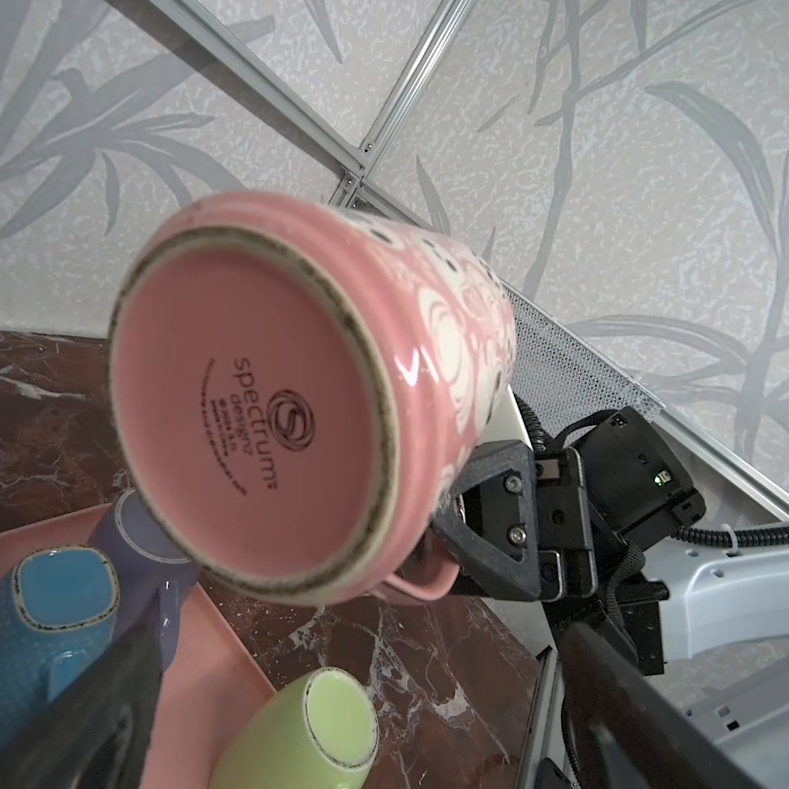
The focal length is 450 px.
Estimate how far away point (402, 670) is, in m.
0.491
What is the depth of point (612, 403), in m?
0.640
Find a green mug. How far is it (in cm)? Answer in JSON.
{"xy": [303, 752], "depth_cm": 26.0}
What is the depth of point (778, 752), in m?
0.316
